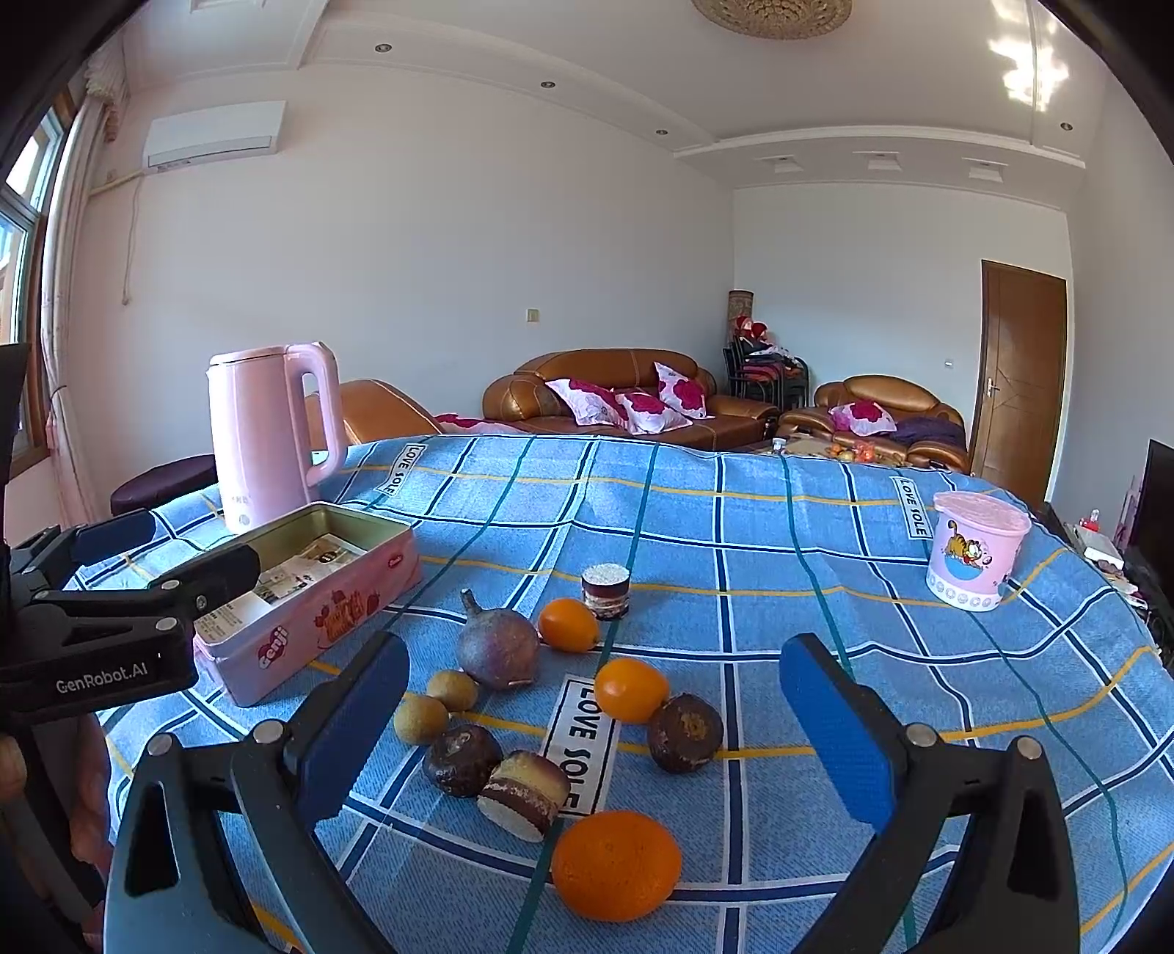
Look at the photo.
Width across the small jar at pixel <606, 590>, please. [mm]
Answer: Around 33 millimeters across.
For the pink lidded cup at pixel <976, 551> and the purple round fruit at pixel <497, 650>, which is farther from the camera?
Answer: The pink lidded cup, by depth.
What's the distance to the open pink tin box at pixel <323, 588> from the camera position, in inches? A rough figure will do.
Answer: 10 inches or so.
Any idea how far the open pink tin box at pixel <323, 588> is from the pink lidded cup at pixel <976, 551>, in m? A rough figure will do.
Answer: The distance is about 0.50 meters.
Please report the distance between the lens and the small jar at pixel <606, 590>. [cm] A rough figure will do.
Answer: I'd estimate 30 centimeters.
